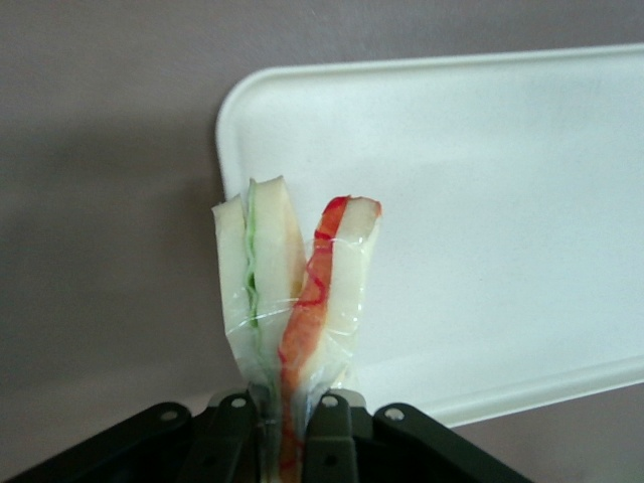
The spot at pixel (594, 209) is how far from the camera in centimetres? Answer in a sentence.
I'd estimate 28.1 centimeters.
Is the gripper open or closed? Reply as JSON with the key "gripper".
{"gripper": "closed"}
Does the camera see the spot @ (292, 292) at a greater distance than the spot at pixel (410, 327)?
No
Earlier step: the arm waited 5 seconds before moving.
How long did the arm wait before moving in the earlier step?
5 seconds
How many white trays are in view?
There is one white tray.
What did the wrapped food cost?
Can't tell from the photo.
